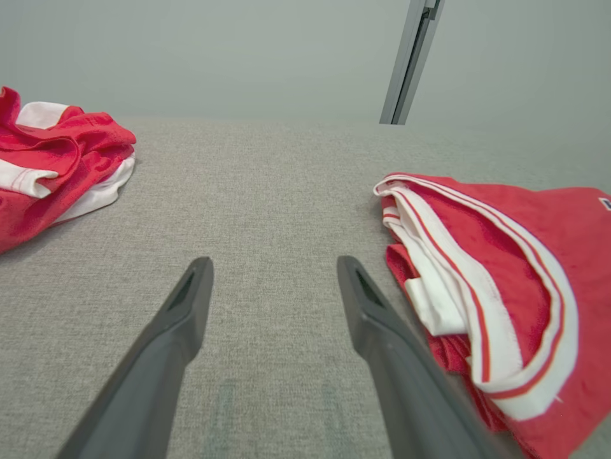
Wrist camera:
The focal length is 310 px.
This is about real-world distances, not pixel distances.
(1) What distance is there between pixel (405, 117) and pixel (265, 266)?
Solution: 0.654 m.
(2) Pixel (264, 127) or pixel (100, 332): which one is farther away from the camera?
Solution: Pixel (264, 127).
(3) If I'm looking through this camera, how far away is pixel (265, 266)?
Solution: 0.194 m.
